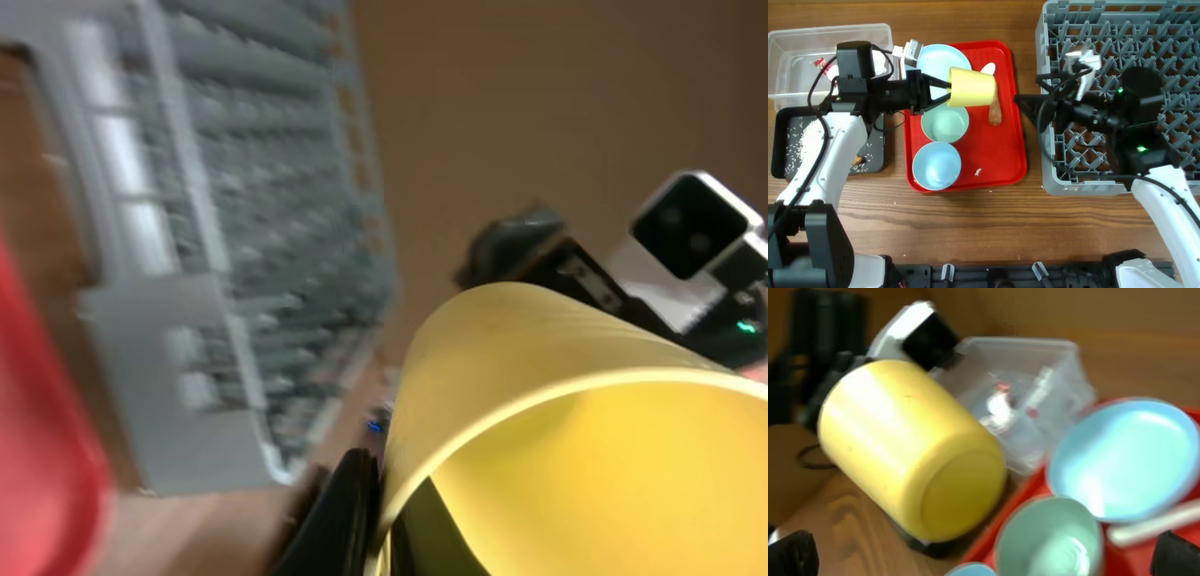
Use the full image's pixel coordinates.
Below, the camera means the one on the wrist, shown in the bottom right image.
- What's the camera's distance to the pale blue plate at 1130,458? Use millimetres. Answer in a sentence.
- Relative to the camera, the pale blue plate at 1130,458 sits at a depth of 438 mm.
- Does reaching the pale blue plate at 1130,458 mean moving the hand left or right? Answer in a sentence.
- With respect to the fingers, the pale blue plate at 1130,458 is located on the right.
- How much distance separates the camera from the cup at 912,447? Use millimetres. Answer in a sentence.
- The range from the camera to the cup at 912,447 is 148 mm.
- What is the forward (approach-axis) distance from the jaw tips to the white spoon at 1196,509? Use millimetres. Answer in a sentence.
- Along the tool axis, the white spoon at 1196,509 sits beyond the tool tip by 204 mm.
